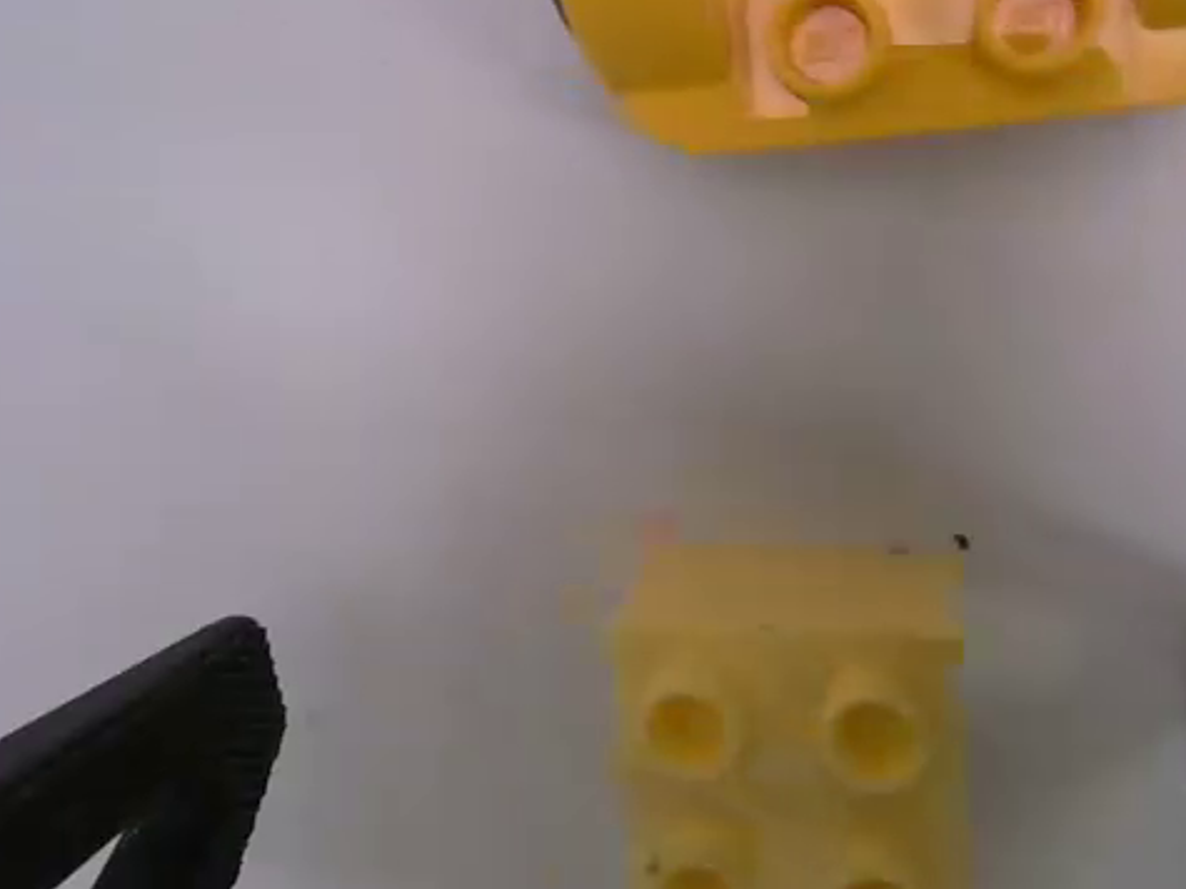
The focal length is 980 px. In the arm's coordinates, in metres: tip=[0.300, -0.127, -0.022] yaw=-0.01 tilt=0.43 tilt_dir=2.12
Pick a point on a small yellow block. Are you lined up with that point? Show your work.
Small yellow block: pixel (782, 692)
Spot straight below the gripper: (745, 667)
Offset right in the image ≈ 0.006 m
Offset up in the image ≈ 0.002 m
Image right, in the arm's axes = (cos(yaw), sin(yaw)) = (cos(-0.01), sin(-0.01)) = (1.000, -0.010)
Image up, in the arm's axes = (-sin(yaw), cos(yaw)) = (0.010, 1.000)
Move = offset right × image right + offset up × image up = 0.006 × (1.000, -0.010) + 0.002 × (0.010, 1.000) = (0.006, 0.002) m
Goal = tip + move = (0.300, -0.127) + (0.006, 0.002) = (0.306, -0.125) m
Distance to move = √(0.006² + 0.002²) = 0.006 m
Lined up (within 0.02 m)? 0.006 < 0.02, so yes
